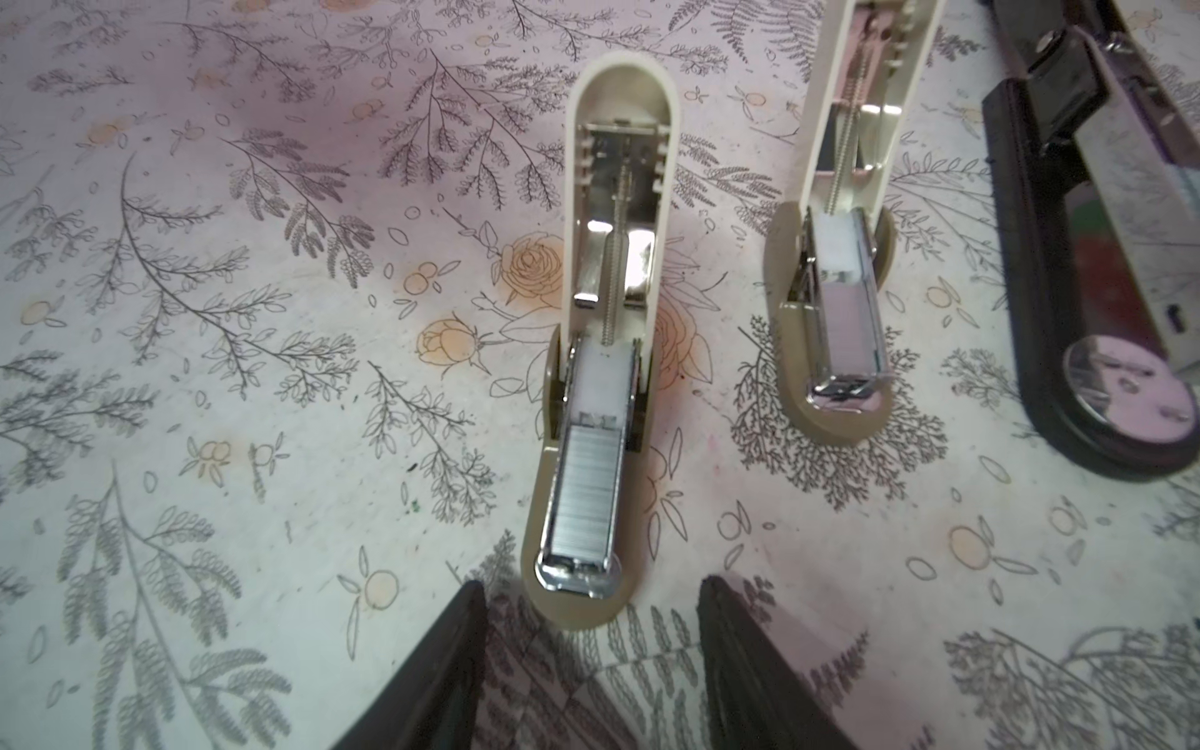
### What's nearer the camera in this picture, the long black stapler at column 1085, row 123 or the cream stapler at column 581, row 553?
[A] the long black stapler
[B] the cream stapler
[B]

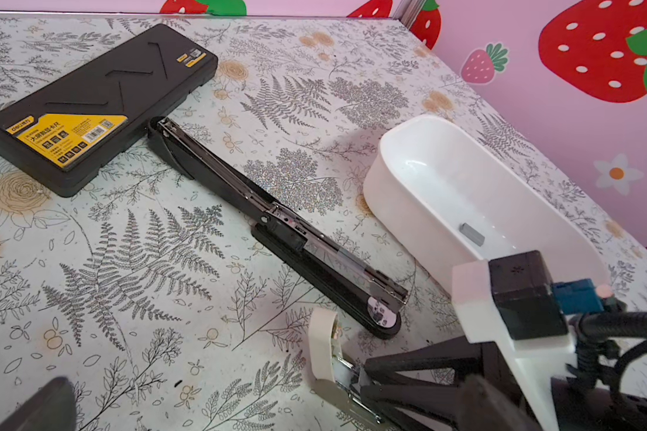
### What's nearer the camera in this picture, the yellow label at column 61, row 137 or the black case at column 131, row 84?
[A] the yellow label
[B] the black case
[A]

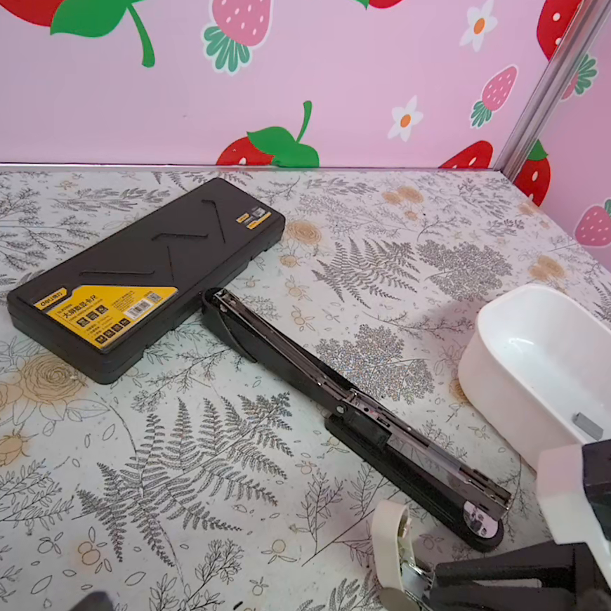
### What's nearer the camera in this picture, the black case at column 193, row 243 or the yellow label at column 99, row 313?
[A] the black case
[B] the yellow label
[B]

